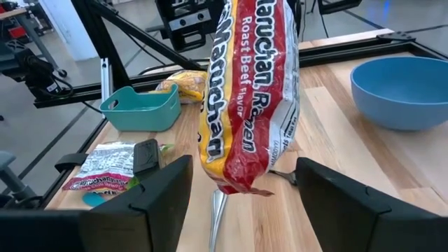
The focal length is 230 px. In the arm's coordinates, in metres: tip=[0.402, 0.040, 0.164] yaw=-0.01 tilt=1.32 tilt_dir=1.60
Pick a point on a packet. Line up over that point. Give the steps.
Packet: pixel (251, 92)
Where the gripper would land: (246, 166)
Offset right in the image ≈ 0.007 m
Offset up in the image ≈ 0.008 m
Image right, in the arm's axes = (cos(yaw), sin(yaw)) = (cos(-0.01), sin(-0.01)) = (1.000, -0.010)
Image up, in the arm's axes = (-sin(yaw), cos(yaw)) = (0.010, 1.000)
Move = offset right · image right + offset up · image up = 0.007 · (1.000, -0.010) + 0.008 · (0.010, 1.000) = (0.007, 0.008) m
New position = tip + move = (0.402, 0.040) + (0.007, 0.008) = (0.409, 0.048) m
Distance to move = √(0.007² + 0.008²) = 0.011 m
Lined up already (within 0.02 m)? 0.011 < 0.02, so yes
